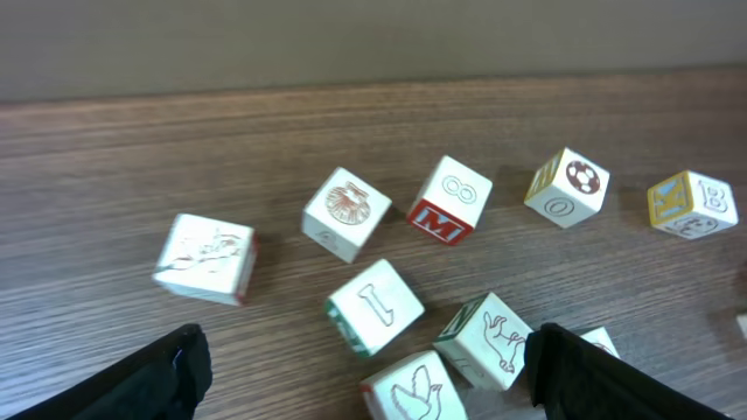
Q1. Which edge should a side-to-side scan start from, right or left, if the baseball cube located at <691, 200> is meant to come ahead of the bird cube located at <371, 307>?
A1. right

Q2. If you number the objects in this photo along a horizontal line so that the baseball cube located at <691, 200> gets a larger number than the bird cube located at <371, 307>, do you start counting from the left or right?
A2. left

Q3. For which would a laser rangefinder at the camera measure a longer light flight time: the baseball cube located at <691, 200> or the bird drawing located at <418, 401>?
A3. the baseball cube

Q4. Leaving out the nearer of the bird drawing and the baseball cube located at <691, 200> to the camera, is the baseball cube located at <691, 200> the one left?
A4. yes

